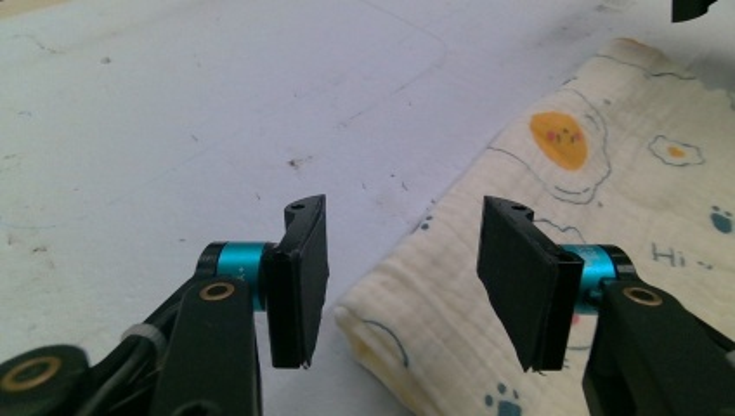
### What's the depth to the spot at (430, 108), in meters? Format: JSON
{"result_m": 0.238}

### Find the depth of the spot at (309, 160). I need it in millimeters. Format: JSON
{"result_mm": 199}

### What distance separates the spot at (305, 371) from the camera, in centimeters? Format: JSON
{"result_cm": 13.2}

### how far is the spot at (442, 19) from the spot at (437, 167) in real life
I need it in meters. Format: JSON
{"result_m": 0.181}

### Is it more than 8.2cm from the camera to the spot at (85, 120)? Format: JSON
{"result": true}

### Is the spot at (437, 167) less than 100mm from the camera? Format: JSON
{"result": false}

